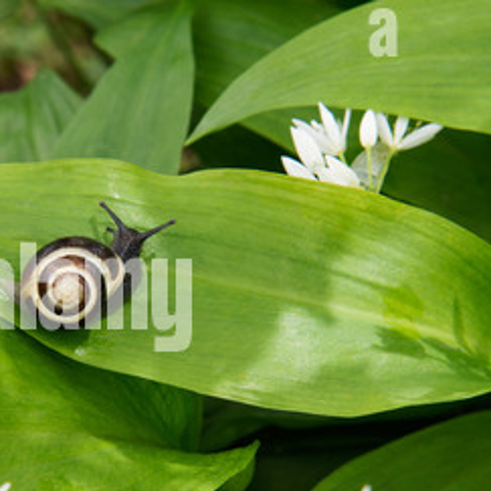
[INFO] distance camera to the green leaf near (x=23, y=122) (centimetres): 33
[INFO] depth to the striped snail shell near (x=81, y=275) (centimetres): 24
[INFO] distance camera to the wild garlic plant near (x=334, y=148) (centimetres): 26
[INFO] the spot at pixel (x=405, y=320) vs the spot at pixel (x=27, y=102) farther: spot at pixel (x=27, y=102)
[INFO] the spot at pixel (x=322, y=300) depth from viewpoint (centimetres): 24
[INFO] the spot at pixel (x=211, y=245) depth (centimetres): 25
